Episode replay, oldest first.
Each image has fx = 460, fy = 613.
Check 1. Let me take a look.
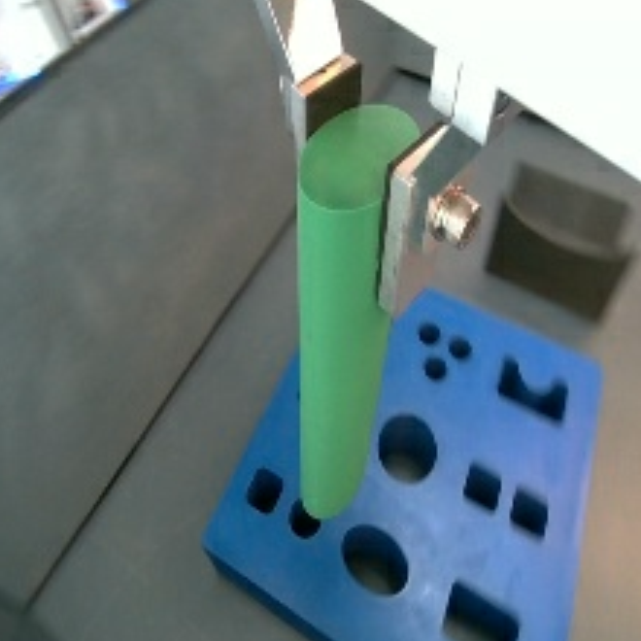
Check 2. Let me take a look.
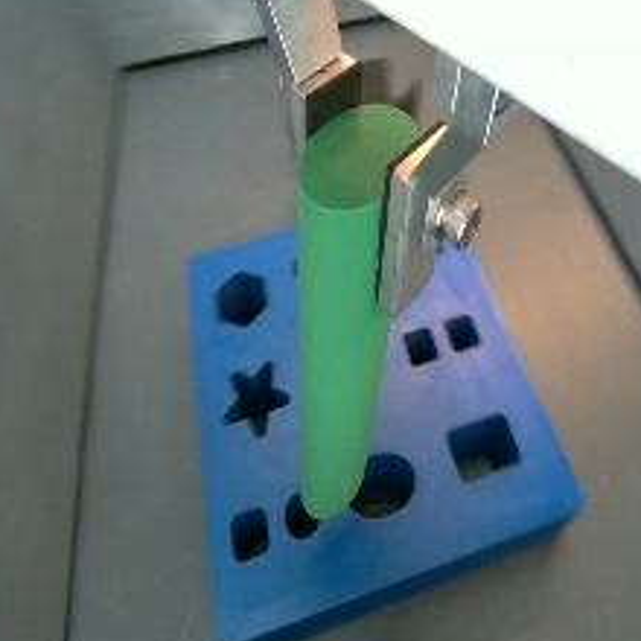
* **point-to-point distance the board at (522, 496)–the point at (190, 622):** 22.6 cm
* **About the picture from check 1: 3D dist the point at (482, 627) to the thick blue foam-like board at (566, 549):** 7.1 cm
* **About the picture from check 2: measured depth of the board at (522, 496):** 27.7 cm
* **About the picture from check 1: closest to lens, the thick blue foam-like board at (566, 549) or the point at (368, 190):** The point at (368, 190)
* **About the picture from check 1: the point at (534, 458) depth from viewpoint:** 32.1 cm
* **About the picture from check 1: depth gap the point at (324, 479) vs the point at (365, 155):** 8.4 cm
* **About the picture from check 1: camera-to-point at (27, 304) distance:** 35.5 cm
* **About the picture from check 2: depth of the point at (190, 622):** 30.2 cm
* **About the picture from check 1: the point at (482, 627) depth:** 30.8 cm
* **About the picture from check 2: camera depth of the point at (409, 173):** 10.9 cm
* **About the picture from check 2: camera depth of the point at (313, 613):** 25.5 cm
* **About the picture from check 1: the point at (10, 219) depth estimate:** 35.4 cm
